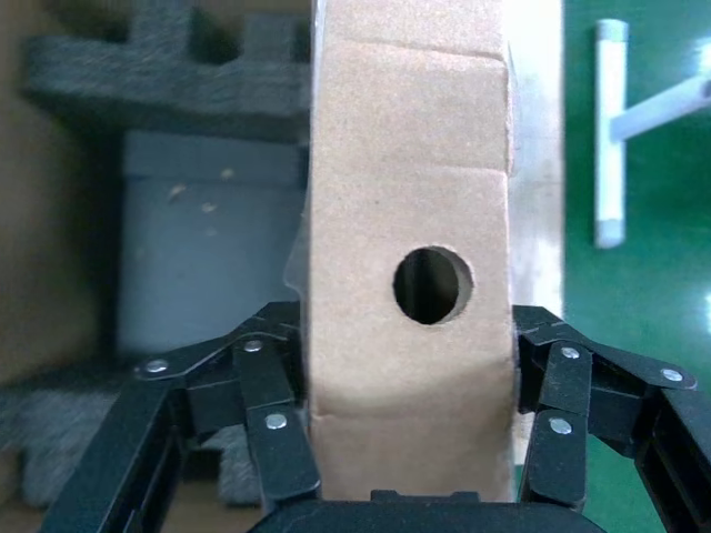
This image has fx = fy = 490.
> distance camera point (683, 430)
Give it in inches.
Approx. 3.5 inches.
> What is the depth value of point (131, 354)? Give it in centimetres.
Approx. 45.1 centimetres.
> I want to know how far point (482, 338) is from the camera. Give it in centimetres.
Approx. 11.7 centimetres.
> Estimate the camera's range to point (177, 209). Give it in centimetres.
Approx. 45.1 centimetres.
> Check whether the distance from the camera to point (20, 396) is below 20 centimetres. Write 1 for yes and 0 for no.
0
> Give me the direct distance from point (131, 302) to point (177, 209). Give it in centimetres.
Approx. 9.5 centimetres.
